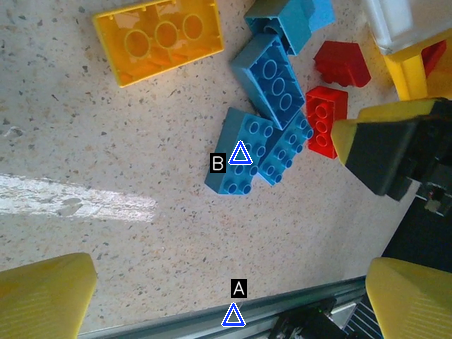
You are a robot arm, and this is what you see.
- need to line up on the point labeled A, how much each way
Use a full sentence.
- You point straight at the point labeled A after moving 5 millimeters to the right and 239 millimeters down.
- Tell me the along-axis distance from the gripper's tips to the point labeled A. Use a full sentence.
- The approach depth from the fingertips to the point labeled A is about 151 millimeters.
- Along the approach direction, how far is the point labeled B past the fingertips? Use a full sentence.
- The along-axis distance from the fingertips to the point labeled B works out to 116 millimeters.
